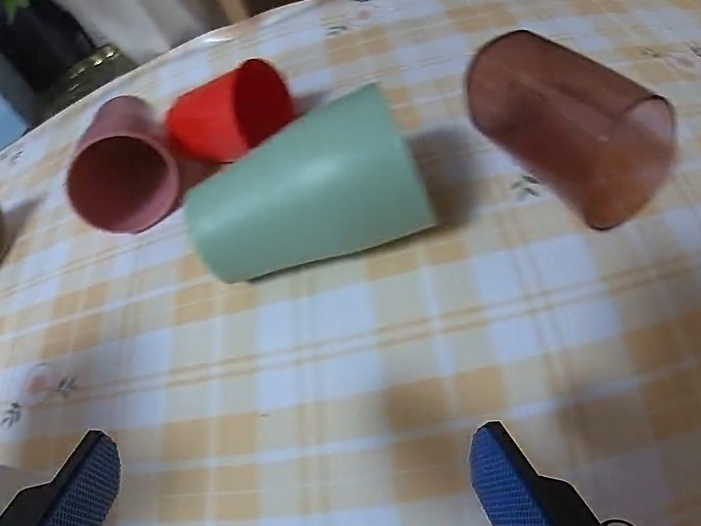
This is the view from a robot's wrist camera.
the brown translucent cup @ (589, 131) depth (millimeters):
160
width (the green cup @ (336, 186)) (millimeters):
60
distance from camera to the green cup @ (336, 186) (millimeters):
196
